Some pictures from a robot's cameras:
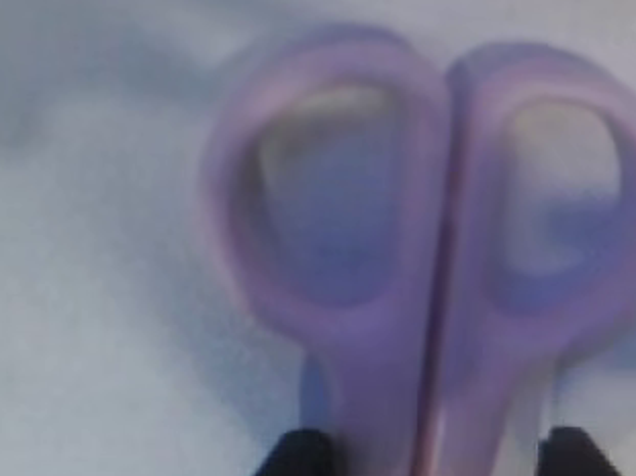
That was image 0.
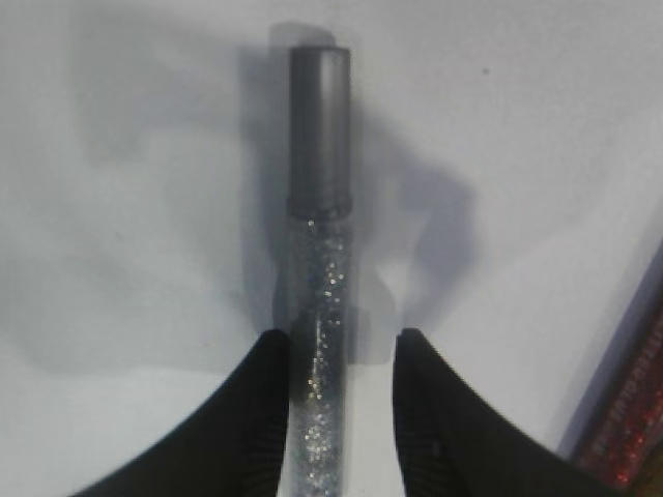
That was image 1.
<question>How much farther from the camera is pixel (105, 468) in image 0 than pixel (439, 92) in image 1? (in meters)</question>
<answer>0.022 metres.</answer>
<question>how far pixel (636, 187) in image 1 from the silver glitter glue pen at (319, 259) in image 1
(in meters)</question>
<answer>0.076 metres.</answer>
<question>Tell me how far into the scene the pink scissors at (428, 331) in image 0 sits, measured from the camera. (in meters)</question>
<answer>0.116 metres.</answer>
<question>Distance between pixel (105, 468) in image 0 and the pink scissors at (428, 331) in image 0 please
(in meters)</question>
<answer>0.044 metres.</answer>
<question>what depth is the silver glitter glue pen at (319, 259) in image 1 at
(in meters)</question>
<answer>0.107 metres.</answer>
